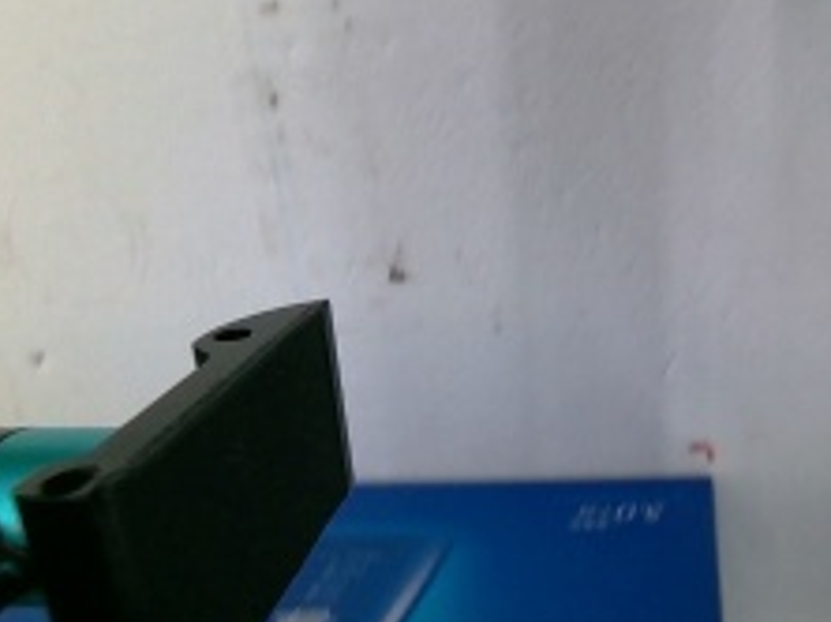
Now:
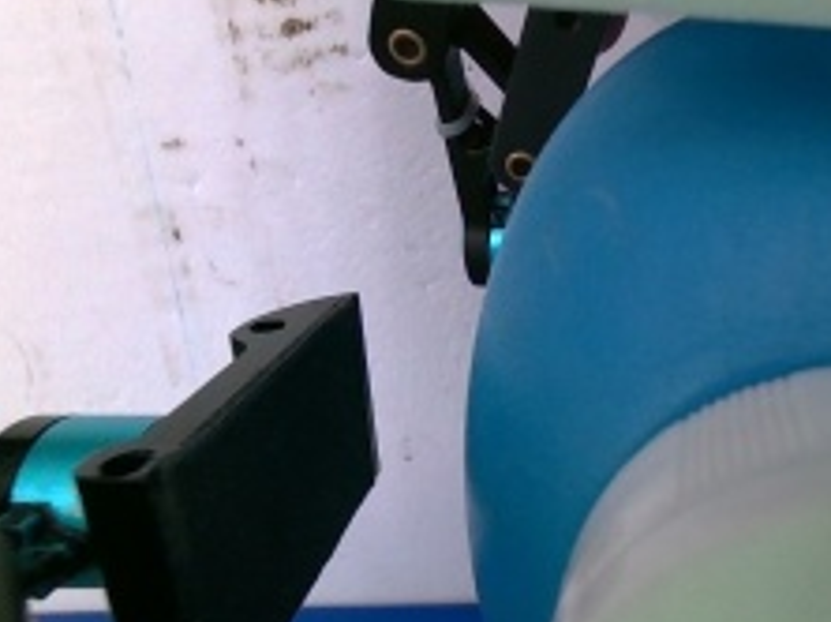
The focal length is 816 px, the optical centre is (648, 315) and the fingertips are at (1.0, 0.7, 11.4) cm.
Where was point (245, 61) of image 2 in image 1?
out of view
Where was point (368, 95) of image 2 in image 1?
out of view
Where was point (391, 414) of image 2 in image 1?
[482, 283]
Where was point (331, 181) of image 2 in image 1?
[425, 42]
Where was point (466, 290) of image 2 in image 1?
[558, 154]
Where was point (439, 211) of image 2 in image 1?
[534, 72]
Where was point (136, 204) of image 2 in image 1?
[235, 69]
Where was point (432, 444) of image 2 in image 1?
[522, 314]
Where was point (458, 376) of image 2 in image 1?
[549, 243]
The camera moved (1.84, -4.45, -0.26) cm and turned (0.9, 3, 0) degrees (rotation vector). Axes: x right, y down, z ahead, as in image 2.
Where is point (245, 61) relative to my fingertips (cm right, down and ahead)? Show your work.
In image 1: out of view, so can't triangulate
Depth by eye ≈ 27.5 cm
Right of the camera = (x - centre x) × depth / focal length = (245 - 648) × 27.5 / 816 = -13.6 cm
Down from the camera = (y - centre y) × depth / focal length = (61 - 315) × 27.5 / 816 = -8.6 cm
Offset = (right, down, depth) - fingertips = (-13.6, -8.6, 27.5) - (1.0, 0.7, 11.4) = (-14.6, -9.3, 16.1) cm
Between the fingers? no
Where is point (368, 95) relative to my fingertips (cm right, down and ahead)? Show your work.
In image 1: out of view, so can't triangulate
Depth by eye ≈ 27.8 cm
Right of the camera = (x - centre x) × depth / focal length = (368 - 648) × 27.8 / 816 = -9.5 cm
Down from the camera = (y - centre y) × depth / focal length = (95 - 315) × 27.8 / 816 = -7.5 cm
Offset = (right, down, depth) - fingertips = (-9.5, -7.5, 27.8) - (1.0, 0.7, 11.4) = (-10.5, -8.2, 16.4) cm
Between the fingers? no
